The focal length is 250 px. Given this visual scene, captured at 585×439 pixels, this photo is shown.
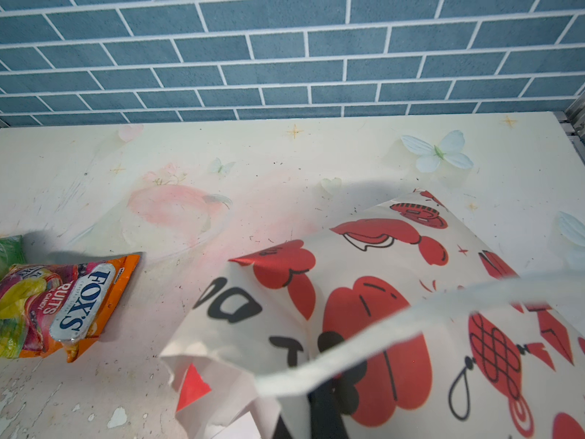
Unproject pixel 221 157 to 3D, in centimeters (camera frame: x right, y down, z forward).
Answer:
(-12.2, -9.9, 44.5)

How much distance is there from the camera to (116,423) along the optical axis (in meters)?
0.272

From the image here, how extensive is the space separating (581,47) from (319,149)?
1.377 feet

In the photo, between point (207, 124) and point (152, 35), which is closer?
point (152, 35)

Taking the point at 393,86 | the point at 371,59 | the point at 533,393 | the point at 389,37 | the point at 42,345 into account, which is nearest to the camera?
the point at 533,393

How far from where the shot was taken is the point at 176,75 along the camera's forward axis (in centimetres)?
46.1

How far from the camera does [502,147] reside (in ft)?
1.283

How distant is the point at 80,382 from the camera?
298 millimetres

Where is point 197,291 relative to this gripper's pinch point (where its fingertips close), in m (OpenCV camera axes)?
(-0.128, 0.035, 0.238)

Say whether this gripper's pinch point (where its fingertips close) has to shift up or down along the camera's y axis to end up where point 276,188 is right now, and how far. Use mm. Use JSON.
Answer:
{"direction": "up", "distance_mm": 100}

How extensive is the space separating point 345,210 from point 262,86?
26.7 centimetres

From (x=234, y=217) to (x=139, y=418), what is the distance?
246 mm

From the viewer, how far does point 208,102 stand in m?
0.496

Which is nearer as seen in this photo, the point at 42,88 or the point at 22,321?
the point at 22,321

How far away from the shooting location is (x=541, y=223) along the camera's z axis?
321mm

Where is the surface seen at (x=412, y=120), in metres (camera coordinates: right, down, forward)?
(0.220, -0.168, 0.445)

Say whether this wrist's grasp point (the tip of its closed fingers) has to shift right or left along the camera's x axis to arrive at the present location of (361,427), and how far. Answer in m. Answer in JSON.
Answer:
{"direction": "right", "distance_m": 0.020}

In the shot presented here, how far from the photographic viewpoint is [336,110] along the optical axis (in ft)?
1.577

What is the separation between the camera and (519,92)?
1.376ft

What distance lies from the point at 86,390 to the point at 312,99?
513 millimetres

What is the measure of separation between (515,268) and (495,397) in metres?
0.279

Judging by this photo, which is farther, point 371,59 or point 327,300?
point 371,59

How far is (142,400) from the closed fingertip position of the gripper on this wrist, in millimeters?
287

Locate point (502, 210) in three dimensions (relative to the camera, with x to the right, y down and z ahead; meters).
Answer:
(0.302, -0.013, 0.338)

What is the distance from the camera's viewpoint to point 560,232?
313 millimetres

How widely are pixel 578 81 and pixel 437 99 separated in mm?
221

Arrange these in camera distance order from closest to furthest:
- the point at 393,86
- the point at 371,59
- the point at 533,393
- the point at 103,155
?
the point at 533,393 < the point at 371,59 < the point at 393,86 < the point at 103,155
